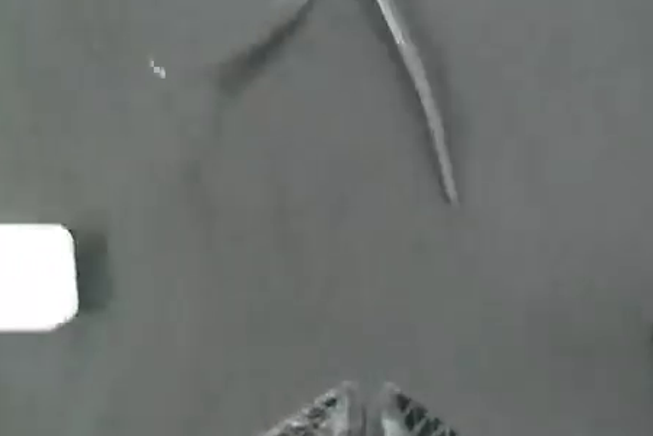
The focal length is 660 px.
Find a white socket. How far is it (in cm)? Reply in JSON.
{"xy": [6, 276], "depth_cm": 23.7}
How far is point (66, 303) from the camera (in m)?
0.242
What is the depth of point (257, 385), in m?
0.258
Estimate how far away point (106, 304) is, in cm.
24.6
